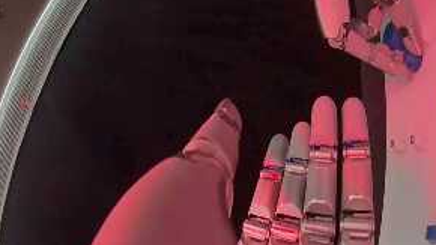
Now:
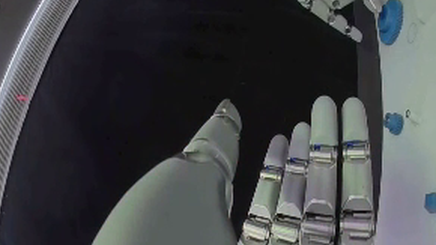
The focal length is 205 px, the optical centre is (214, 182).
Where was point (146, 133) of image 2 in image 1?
[148, 143]
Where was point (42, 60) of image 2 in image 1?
[46, 66]
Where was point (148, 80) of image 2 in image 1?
[150, 89]
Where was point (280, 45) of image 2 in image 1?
[284, 56]
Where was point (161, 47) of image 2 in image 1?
[164, 56]
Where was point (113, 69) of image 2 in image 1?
[116, 77]
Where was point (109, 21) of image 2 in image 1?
[112, 28]
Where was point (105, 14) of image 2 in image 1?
[109, 20]
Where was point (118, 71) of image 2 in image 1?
[121, 79]
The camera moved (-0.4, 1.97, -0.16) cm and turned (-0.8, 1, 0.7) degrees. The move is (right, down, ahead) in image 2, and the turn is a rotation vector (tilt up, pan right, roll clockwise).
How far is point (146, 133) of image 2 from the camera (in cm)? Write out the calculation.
Match in image 1: (148, 143)
Lens distortion: too large to triangulate
Estimated depth ≈ 62.3 cm
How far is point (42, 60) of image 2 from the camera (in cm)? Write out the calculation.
Match in image 1: (46, 66)
Lens distortion: too large to triangulate
Estimated depth ≈ 80.9 cm
